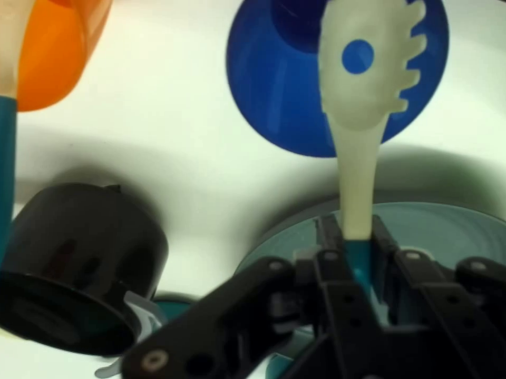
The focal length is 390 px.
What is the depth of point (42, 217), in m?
0.249
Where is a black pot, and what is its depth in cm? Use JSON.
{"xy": [86, 254], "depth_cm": 23.8}
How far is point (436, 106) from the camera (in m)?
0.234
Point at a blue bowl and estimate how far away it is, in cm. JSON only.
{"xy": [278, 54], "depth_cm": 16.1}
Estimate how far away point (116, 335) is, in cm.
29.4
